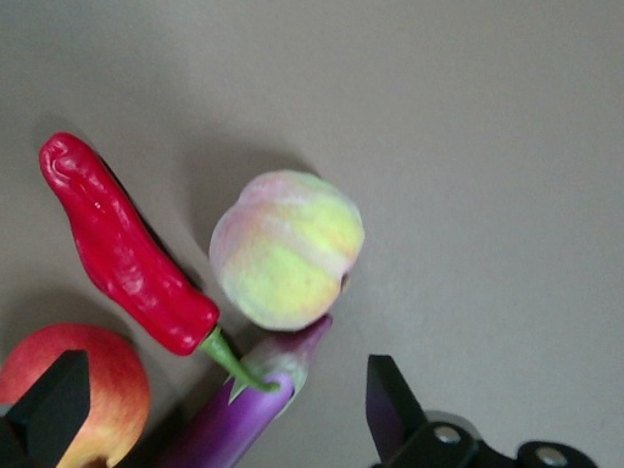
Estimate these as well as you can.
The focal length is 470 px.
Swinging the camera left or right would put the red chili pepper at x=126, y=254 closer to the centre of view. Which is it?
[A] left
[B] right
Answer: A
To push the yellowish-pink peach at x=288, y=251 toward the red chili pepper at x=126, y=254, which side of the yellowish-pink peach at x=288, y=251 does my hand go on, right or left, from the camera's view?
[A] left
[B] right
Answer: B
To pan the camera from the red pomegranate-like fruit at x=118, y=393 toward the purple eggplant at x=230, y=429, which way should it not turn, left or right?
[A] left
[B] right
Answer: A
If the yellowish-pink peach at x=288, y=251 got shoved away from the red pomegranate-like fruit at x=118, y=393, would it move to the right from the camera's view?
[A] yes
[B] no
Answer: A
